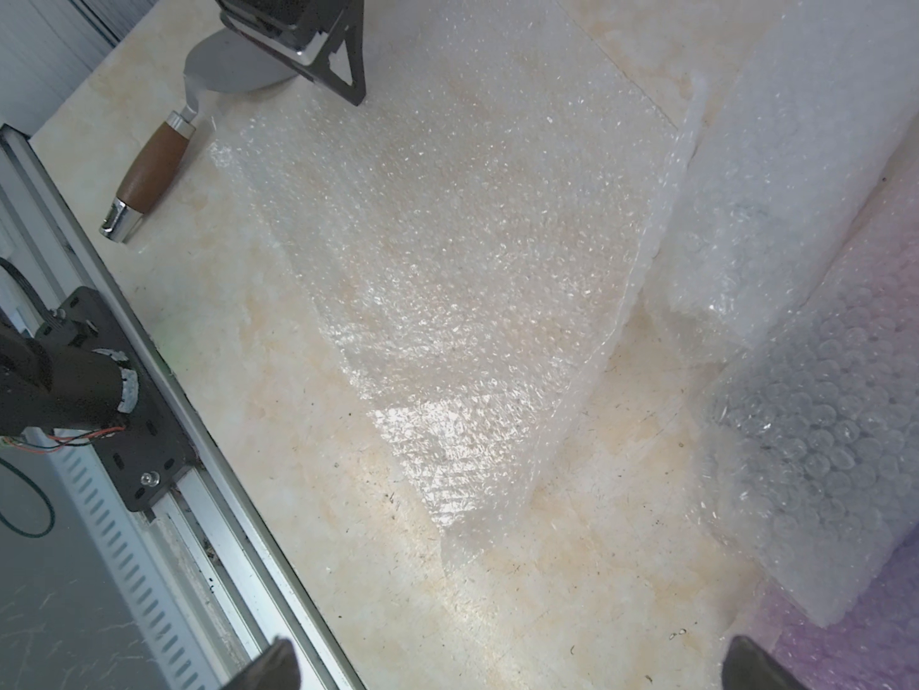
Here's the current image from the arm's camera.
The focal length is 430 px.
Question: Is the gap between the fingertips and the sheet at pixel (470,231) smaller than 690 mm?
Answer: Yes

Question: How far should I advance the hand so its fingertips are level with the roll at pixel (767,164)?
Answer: Roughly 19.3 cm

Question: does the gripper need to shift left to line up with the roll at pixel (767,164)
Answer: No

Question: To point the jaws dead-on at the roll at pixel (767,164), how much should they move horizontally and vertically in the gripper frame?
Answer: Right: 13.4 cm, up: 8.9 cm

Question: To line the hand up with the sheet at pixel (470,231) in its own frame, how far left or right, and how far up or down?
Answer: Left: 3.6 cm, up: 4.6 cm

